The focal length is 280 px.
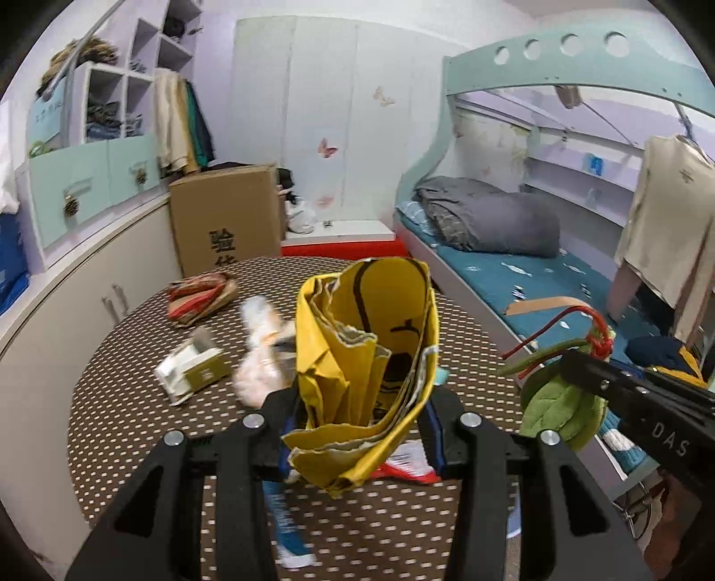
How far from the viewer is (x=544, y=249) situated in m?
1.398

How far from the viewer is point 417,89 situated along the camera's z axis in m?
1.406

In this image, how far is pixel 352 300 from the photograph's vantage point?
93mm

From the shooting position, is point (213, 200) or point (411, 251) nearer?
point (213, 200)

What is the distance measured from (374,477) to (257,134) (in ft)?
5.805

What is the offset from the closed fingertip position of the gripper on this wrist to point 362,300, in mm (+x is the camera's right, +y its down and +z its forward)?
(1, -34, -38)

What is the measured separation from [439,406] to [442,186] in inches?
69.51

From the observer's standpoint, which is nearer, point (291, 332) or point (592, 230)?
point (291, 332)

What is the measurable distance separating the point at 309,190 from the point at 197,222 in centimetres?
87.5

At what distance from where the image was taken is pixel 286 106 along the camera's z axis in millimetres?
1328

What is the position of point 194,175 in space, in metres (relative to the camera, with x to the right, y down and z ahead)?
(-0.751, -0.556, 0.989)

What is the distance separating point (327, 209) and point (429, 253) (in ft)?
2.465

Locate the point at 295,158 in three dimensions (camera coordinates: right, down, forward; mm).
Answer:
(-405, -868, 1525)

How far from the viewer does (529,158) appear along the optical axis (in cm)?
178.0

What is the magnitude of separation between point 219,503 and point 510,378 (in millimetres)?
317

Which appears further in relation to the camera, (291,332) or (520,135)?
(520,135)

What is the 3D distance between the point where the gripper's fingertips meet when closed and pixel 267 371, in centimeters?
13.2

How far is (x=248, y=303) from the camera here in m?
0.274

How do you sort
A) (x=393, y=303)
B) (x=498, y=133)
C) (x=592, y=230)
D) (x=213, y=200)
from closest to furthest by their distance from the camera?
(x=393, y=303) < (x=213, y=200) < (x=592, y=230) < (x=498, y=133)

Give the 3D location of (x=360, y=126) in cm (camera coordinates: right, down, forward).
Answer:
(0.1, -108.4, 149.8)

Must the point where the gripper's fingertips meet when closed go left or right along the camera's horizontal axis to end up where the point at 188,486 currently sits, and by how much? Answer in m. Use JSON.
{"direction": "left", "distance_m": 0.045}

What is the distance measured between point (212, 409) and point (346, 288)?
0.741 feet

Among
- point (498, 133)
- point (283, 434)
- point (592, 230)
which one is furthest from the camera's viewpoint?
point (498, 133)

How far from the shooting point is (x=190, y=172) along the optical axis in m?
1.016

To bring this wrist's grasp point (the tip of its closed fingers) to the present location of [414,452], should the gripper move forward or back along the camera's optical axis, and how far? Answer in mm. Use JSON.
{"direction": "forward", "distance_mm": 62}

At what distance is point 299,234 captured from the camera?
1.540m

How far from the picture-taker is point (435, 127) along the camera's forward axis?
1.572 meters
